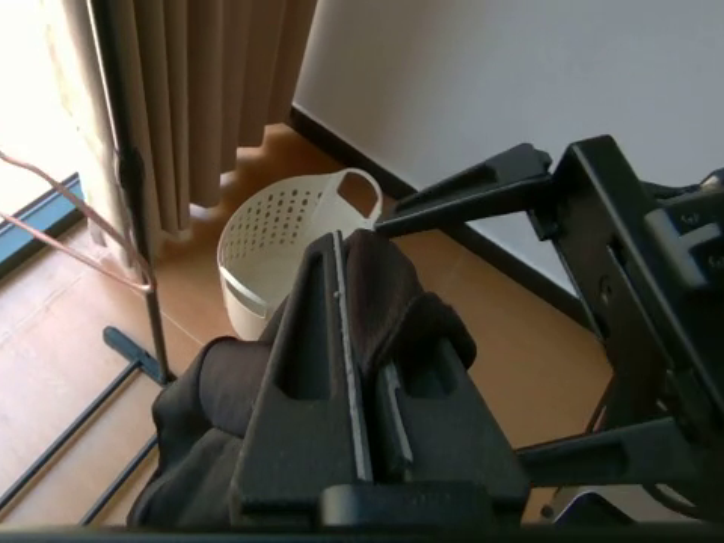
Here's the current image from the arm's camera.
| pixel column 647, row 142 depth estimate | 116.7 cm |
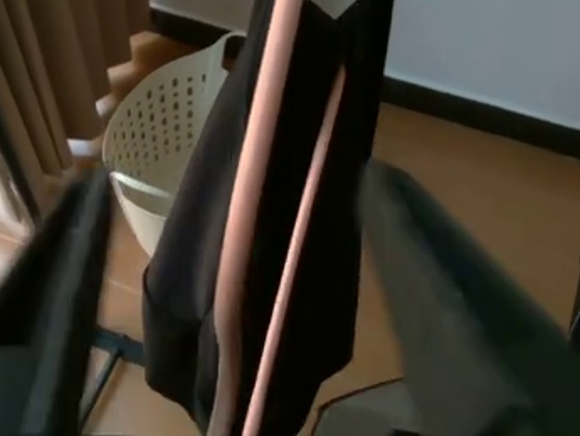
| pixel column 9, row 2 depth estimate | 92.0 cm |
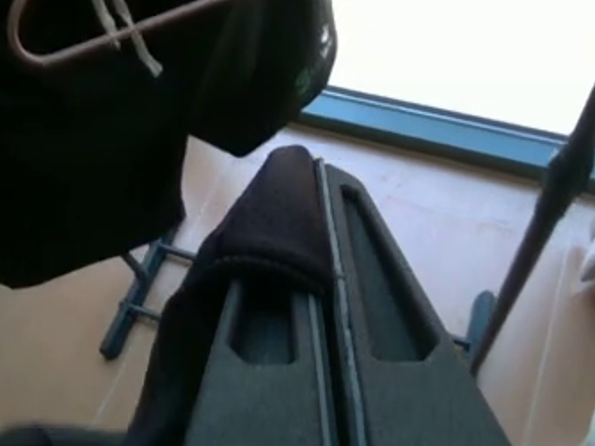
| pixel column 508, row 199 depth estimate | 128.7 cm |
